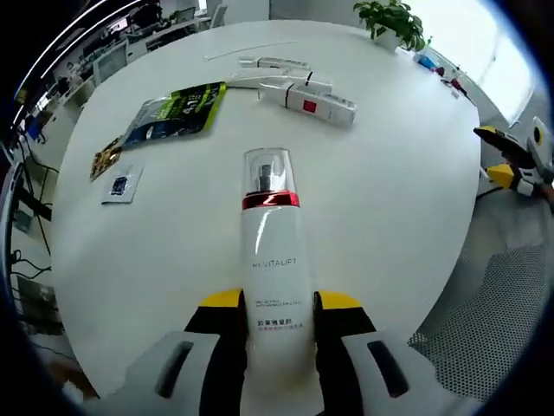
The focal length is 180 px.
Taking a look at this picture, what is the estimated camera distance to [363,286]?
0.13 m

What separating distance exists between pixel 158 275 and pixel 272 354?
0.367 feet

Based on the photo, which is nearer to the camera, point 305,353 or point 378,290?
point 305,353

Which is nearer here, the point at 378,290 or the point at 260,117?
the point at 378,290

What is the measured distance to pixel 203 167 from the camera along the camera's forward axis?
167 millimetres

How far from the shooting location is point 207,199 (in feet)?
0.50

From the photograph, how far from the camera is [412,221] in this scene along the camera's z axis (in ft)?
0.51

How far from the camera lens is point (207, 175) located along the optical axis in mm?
164

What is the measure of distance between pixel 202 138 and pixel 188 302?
0.549 ft

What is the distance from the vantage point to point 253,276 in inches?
3.73

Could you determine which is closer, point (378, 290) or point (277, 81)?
point (378, 290)

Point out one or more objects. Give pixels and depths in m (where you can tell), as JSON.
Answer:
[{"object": "white pump bottle", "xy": [273, 256], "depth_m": 0.097}, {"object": "potted plant", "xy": [389, 18]}, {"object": "green packet", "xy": [178, 108], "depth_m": 0.203}, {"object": "round white table", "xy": [389, 200], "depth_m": 0.162}, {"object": "small clear sachet", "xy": [119, 185]}, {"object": "gold sachet", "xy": [106, 158]}]

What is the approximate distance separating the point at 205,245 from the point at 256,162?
77 millimetres

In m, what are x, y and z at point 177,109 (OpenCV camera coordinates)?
(-0.145, -0.139, 0.203)

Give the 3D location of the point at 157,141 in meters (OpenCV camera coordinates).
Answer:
(-0.154, -0.083, 0.182)

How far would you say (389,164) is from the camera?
182 millimetres

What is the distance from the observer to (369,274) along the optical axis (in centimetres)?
13.3

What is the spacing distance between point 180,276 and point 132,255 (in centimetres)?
6.0
